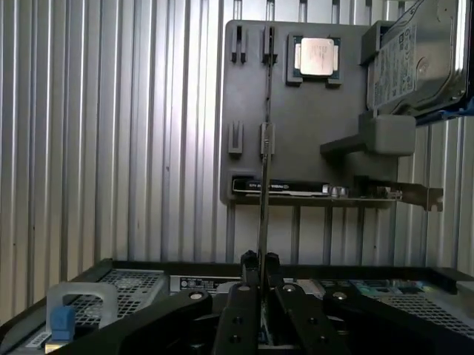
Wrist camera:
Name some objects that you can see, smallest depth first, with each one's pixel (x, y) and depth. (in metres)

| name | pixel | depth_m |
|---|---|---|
| metal server chassis | [284, 319] | 0.093 |
| gray plastic holder | [108, 293] | 0.216 |
| silver hard drive | [419, 68] | 0.240 |
| computer processor chip | [316, 55] | 0.328 |
| gray plastic holder | [313, 113] | 0.343 |

